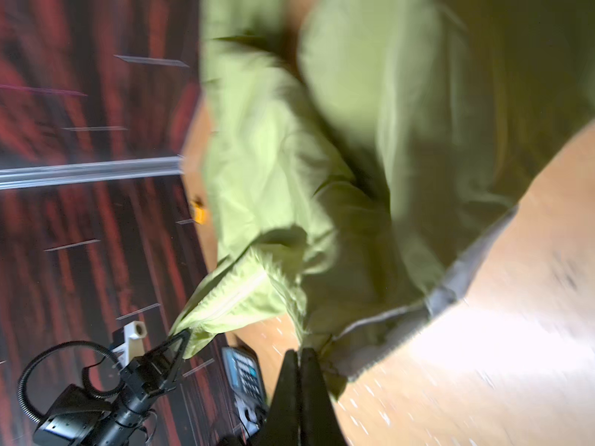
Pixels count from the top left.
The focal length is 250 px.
Taking depth into account, point (x=45, y=57) and point (x=59, y=232) are 499 mm apart.
Measured from the camera, point (x=41, y=199) is 699 mm away.
Between point (x=45, y=57) and point (x=66, y=330), the nearer to the camera turns out to be point (x=45, y=57).
The distance from point (x=66, y=330) to point (x=134, y=267) is 209 mm.
The distance from the camera to point (x=300, y=322) is 124 mm.
